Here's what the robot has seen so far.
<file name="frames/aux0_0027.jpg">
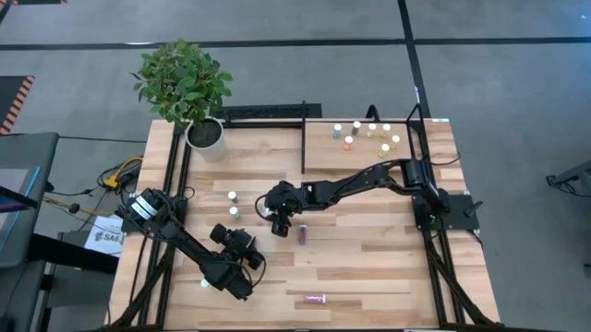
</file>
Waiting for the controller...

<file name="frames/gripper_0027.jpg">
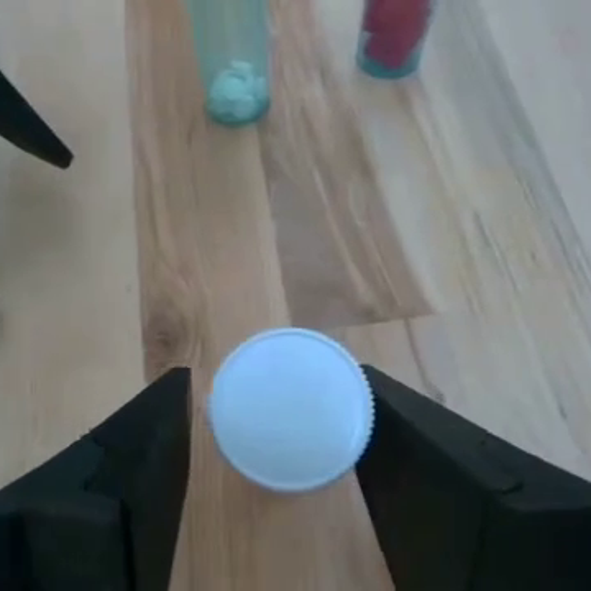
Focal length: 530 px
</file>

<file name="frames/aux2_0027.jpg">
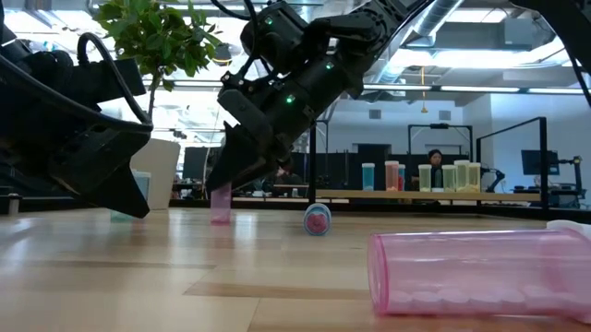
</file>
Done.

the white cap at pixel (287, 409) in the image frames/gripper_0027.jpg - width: 2.5 centimeters
